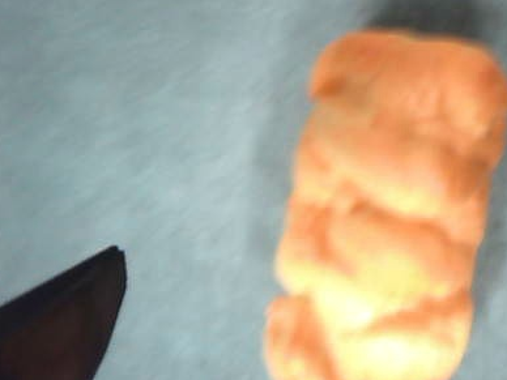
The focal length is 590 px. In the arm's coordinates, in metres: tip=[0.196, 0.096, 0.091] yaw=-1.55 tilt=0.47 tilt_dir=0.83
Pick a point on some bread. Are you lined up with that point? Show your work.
Bread: at (384, 229)
Spot straight below the gripper: (384, 227)
Offset right in the image ≈ 0.000 m
Offset up in the image ≈ 0.000 m
Image right, in the arm's axes = (cos(yaw), sin(yaw)) = (cos(-1.55), sin(-1.55)) = (0.021, -1.000)
Image up, in the arm's axes = (-sin(yaw), cos(yaw)) = (1.000, 0.021)
Move = offset right × image right + offset up × image up = 0.000 × (0.021, -1.000) + 0.000 × (1.000, 0.021) = (0.000, 0.000) m
Target = tip + move = (0.196, 0.096) + (0.000, 0.000) = (0.196, 0.096) m
Distance to move = √(0.000² + 0.000²) = 0.000 m
Lined up (within 0.02 m)? 0.000 < 0.02, so yes
